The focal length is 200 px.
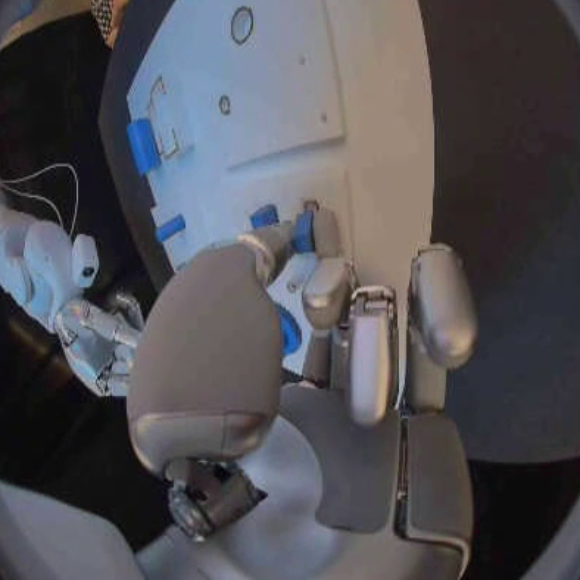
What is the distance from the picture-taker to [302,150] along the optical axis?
0.12 meters

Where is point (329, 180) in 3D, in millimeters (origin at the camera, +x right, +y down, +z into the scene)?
(24, -55, 116)

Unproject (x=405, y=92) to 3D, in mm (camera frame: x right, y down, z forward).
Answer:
(60, -82, 72)

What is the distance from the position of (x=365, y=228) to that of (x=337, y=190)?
2.7 cm

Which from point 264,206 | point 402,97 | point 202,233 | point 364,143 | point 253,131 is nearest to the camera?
point 402,97

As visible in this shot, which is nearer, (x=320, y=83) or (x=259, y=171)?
(x=320, y=83)

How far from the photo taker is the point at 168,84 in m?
0.13

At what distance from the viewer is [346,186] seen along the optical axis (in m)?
0.11

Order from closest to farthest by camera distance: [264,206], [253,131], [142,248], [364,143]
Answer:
[364,143] < [253,131] < [264,206] < [142,248]

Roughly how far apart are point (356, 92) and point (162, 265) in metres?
0.42

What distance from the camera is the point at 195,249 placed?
0.777ft

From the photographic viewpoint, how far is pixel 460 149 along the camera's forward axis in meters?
0.07

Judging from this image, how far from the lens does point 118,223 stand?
436 millimetres

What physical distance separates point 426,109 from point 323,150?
0.06 meters

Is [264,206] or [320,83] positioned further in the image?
[264,206]

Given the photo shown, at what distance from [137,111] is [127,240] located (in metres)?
0.39

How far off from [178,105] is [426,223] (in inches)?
8.73

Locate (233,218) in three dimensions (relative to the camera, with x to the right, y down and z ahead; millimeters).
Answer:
(-53, -52, 176)

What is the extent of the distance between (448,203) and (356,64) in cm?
8.2

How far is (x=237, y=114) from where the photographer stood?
4.77 inches

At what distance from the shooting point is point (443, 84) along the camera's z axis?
0.201ft

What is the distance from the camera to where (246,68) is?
101 millimetres

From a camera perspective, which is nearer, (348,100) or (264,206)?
(348,100)
